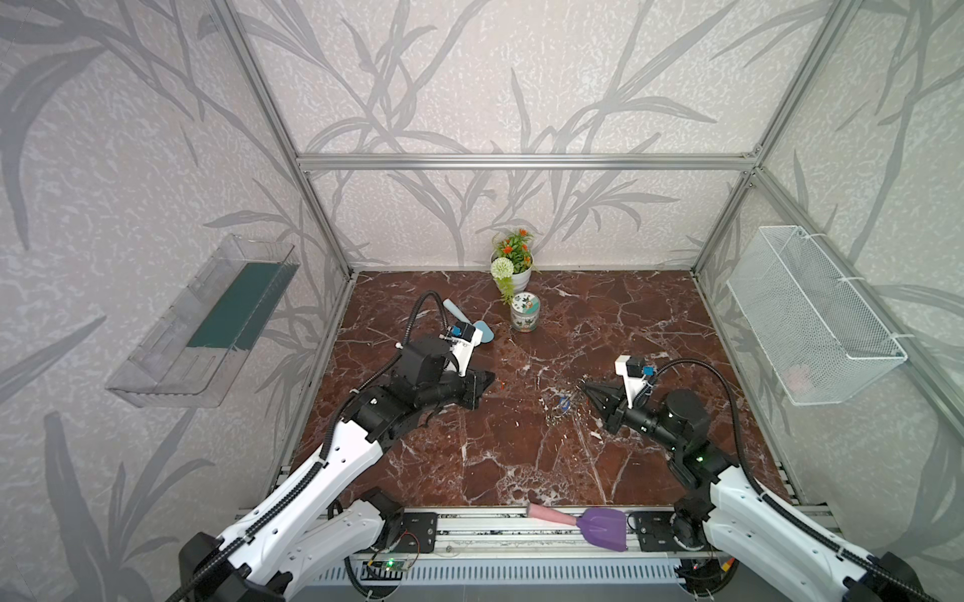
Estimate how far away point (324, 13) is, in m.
0.74
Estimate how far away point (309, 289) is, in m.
1.08
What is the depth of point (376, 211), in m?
1.11
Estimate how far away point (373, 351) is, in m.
1.04
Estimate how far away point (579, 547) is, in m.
0.74
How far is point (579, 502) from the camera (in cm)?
79.0
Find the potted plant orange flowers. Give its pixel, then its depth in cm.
(512, 260), 106.5 cm
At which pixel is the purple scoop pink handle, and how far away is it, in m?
(606, 528), 0.753 m
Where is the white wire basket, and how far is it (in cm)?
(820, 349), 78.3 cm
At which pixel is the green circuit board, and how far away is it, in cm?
(390, 569), 71.6 cm
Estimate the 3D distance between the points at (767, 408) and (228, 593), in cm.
113.1
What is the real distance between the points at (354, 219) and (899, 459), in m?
1.35
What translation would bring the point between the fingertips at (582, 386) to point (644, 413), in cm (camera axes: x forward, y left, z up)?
-8.1, -9.9, -3.2
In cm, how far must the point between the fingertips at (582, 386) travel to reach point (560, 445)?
19.9
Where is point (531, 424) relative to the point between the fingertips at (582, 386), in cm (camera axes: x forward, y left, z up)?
14.3, 9.5, -12.6
